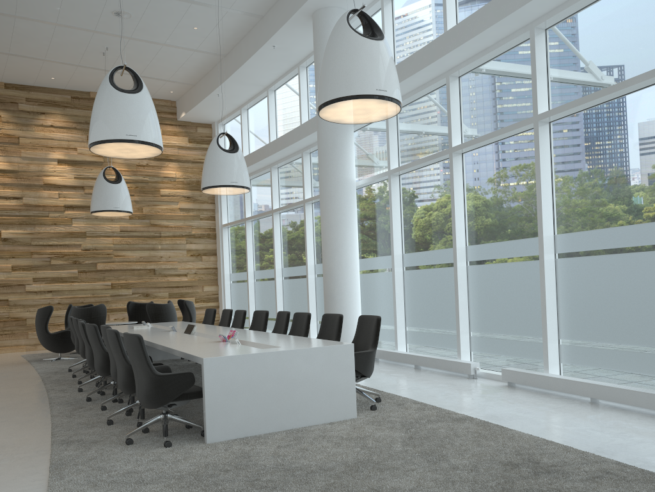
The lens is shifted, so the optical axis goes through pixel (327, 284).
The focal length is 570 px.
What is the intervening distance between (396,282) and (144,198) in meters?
8.98

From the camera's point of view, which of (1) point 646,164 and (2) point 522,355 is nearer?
(1) point 646,164

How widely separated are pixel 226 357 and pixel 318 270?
7.32 metres

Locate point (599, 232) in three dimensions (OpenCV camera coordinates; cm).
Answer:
(291, -57, 608)

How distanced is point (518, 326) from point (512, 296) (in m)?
0.39

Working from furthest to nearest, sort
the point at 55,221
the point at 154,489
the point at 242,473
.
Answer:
the point at 55,221 > the point at 242,473 > the point at 154,489

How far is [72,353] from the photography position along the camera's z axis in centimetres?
1296

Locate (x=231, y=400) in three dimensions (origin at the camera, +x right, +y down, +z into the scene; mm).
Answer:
(-832, 996, 4934)

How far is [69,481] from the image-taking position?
3.98 metres

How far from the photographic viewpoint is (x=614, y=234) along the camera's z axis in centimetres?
591

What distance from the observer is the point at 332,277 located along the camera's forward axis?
9874mm

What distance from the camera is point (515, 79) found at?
23.4 feet

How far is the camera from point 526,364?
7.12 metres

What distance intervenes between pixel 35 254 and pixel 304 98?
7.86 meters

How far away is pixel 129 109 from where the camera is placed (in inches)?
264

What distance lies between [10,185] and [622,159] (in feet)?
45.2

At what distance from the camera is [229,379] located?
4.93 meters

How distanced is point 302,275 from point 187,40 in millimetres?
5630

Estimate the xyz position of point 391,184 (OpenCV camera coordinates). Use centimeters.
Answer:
(106, -168, 943)

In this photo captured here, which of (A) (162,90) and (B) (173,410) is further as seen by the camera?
(A) (162,90)

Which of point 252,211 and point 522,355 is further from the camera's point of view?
point 252,211

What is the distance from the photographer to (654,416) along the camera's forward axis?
17.0 ft

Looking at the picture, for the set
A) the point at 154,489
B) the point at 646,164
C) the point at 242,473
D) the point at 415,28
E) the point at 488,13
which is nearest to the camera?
the point at 154,489
